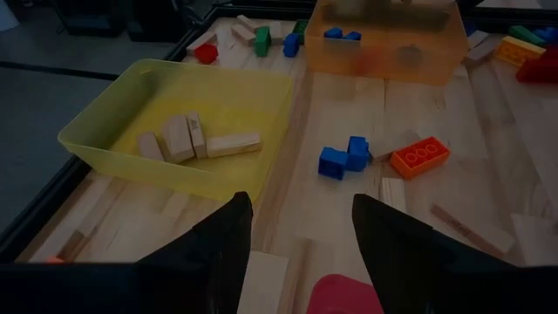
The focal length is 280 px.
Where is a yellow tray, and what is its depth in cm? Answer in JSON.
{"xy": [239, 98], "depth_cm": 44.5}
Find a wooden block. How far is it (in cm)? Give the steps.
Position in the image: (237, 143)
Endpoints: (207, 148), (259, 140)
Span in the image = sqrt((259 - 207)^2 + (148 - 140)^2) = 53 px
Real span ≈ 7.1 cm
Distance from the camera = focal length * real span / span in the image = 280 * 7.1 / 53 = 37.5 cm
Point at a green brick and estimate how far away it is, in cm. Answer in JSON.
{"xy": [520, 31], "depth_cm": 50.5}
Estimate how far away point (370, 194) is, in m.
0.339
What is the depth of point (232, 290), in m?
0.076
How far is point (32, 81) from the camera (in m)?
2.101
